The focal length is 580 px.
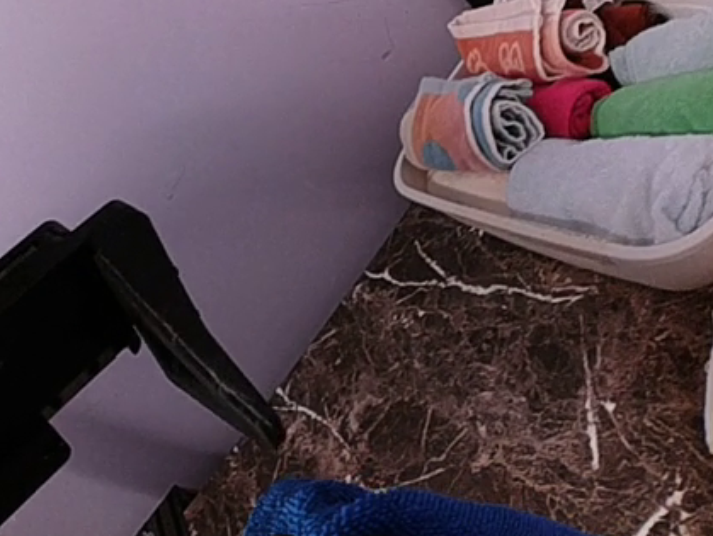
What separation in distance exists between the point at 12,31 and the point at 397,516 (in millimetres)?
584

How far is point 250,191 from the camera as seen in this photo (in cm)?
62.4

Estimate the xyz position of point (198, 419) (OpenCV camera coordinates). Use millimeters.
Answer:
(-188, 182, 664)

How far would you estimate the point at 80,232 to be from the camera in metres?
0.159

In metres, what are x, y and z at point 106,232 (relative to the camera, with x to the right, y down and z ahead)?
(-0.073, -0.011, 0.160)

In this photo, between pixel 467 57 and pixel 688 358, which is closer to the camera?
pixel 688 358

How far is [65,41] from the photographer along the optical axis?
1.640 ft

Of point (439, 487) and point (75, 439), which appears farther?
point (75, 439)

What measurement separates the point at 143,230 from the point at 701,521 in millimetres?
303

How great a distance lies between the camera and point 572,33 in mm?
420

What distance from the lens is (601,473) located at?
31.8 centimetres

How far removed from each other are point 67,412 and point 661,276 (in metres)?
0.600

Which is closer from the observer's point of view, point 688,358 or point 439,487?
point 688,358

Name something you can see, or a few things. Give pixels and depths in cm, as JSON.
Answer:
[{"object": "white basin", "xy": [661, 252], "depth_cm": 28.1}]

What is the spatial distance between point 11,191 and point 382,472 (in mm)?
446

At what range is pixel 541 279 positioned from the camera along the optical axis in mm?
445

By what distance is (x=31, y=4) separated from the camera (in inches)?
18.68

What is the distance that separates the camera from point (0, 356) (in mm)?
147
